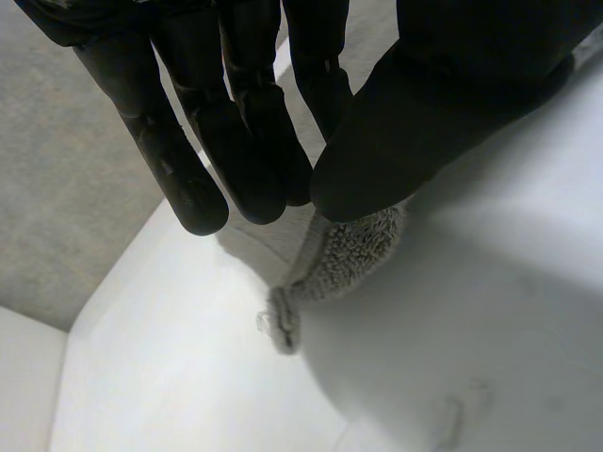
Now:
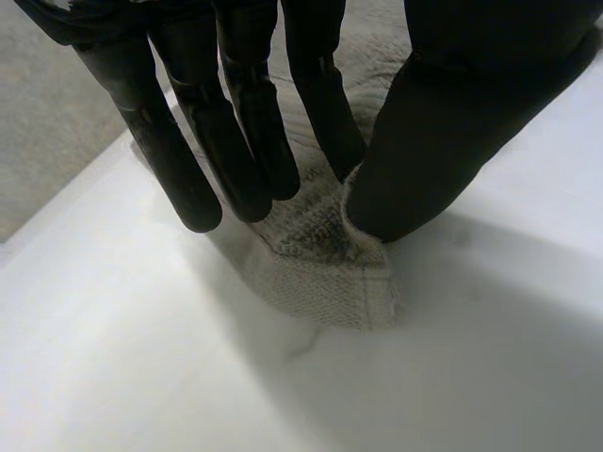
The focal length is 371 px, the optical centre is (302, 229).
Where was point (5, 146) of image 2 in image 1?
[81, 208]
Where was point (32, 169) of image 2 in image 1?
[105, 225]
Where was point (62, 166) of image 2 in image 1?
[130, 218]
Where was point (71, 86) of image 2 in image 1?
[129, 143]
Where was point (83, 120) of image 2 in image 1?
[143, 172]
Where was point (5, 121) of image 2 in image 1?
[78, 185]
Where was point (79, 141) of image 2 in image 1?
[142, 192]
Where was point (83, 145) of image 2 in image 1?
[146, 195]
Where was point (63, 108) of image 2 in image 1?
[125, 165]
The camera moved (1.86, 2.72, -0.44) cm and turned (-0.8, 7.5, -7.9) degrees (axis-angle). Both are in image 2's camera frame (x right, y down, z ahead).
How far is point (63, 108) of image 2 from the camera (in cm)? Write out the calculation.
In image 1: (125, 165)
Lens distortion: small
Without the rotation = (125, 165) rotated by (0.8, -7.5, 7.9) degrees = (73, 126)
Shift in y = 126 - 108 = 18 px
Pixels from centre = 126 - 229 = -103 px
Depth = (focal length * move down - pixels from centre * move ahead) / shift = (371 * 2.72 - (-103) * (-0.44)) / 18 = (1009.12 - 45.32) / 18 = 963.8 / 18 = 53.5 cm
